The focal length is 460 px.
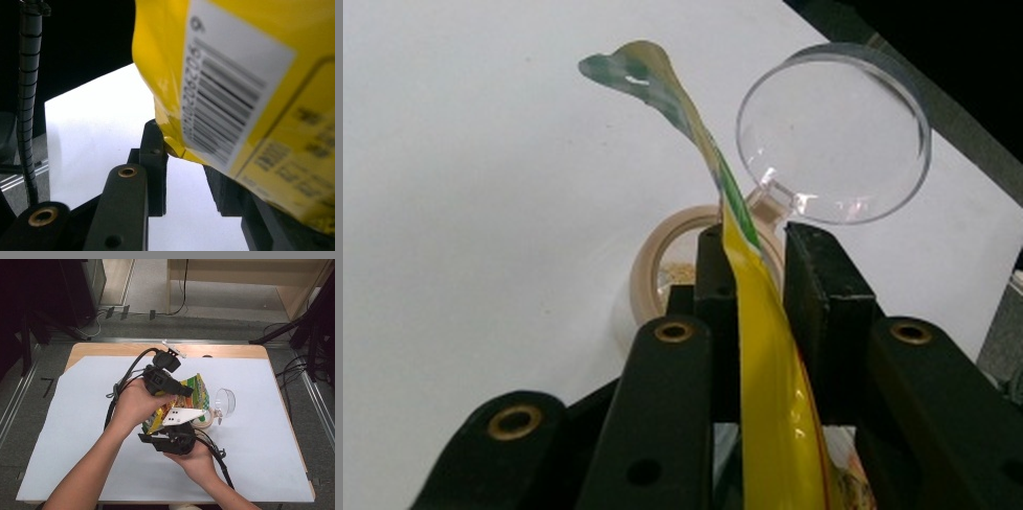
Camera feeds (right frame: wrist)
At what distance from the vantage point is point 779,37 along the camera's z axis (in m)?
0.400

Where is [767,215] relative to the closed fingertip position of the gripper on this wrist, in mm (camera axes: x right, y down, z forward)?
(24, -22, 117)

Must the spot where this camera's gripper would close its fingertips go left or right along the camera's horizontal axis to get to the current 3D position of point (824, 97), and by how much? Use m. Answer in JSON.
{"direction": "right", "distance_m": 0.038}

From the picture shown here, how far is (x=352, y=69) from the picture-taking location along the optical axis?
0.297m

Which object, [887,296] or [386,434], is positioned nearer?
[386,434]

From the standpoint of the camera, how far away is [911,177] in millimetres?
175

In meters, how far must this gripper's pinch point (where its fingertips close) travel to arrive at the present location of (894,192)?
0.103

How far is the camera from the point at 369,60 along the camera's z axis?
0.301 m

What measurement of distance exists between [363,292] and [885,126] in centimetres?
27.3

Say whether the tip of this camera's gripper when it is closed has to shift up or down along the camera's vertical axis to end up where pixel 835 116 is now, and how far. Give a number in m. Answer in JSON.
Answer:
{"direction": "up", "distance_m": 0.060}

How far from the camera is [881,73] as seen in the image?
157mm

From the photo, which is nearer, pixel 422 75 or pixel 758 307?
pixel 758 307

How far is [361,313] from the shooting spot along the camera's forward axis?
25.5cm

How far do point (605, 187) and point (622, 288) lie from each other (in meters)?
0.069

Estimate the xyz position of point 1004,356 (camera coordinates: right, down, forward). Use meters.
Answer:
(0.925, 0.290, 1.252)

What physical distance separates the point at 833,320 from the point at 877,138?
0.129 metres

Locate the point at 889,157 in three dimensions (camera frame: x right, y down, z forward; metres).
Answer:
(0.083, -0.039, 0.180)

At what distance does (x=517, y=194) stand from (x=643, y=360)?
9.97 inches

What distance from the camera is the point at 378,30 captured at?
12.16 inches

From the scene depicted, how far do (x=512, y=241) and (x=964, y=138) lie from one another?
4.924 feet

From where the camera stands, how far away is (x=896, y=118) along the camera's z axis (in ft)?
0.553

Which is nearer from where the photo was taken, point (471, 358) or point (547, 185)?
point (471, 358)

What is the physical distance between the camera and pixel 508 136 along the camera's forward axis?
0.308 metres

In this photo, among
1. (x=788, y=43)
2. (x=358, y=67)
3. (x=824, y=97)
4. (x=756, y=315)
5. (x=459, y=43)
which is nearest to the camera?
(x=756, y=315)

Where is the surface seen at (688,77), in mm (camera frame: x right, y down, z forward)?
(5, -139, 361)

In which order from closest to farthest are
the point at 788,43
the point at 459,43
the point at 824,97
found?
the point at 824,97 → the point at 459,43 → the point at 788,43

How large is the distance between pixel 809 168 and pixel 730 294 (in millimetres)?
137
